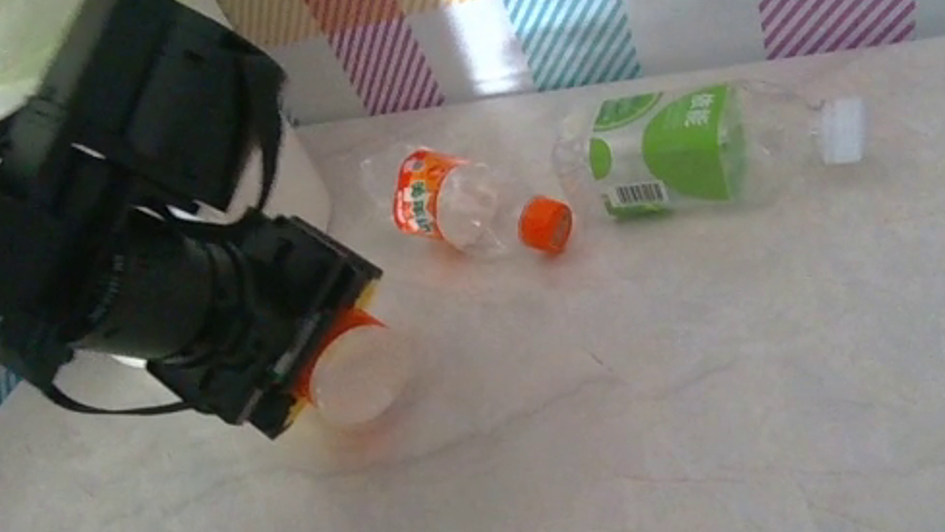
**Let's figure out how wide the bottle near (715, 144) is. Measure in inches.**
2.5 in.

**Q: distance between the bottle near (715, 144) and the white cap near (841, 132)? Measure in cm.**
6.1 cm.

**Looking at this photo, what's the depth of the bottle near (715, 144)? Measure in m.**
0.391 m.

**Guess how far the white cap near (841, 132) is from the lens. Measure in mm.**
378 mm.

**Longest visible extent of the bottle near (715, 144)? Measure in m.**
0.161 m.

